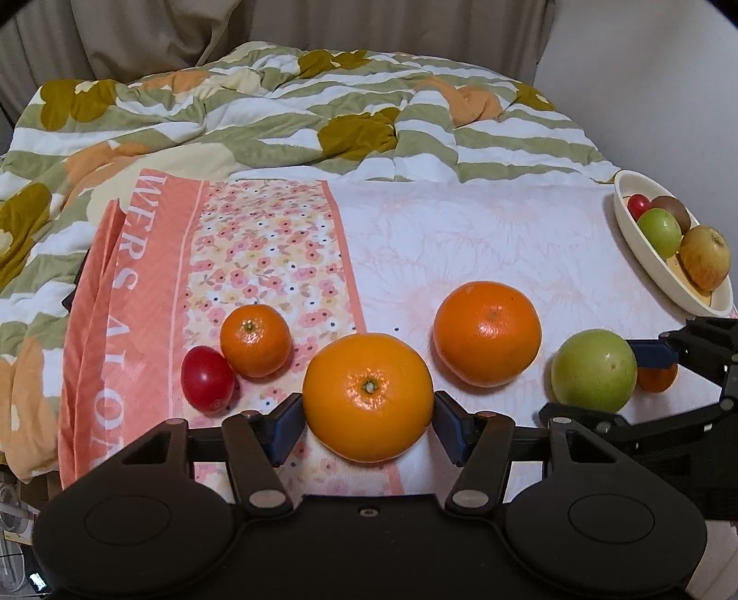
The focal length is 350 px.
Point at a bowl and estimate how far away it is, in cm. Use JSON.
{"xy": [662, 272], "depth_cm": 22.0}
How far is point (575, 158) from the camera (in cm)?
67.2
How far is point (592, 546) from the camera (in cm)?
4.1
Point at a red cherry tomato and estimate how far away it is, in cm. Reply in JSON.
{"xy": [208, 380], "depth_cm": 15.1}
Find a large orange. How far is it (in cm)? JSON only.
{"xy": [367, 388], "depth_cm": 12.9}
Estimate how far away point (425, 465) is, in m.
0.164
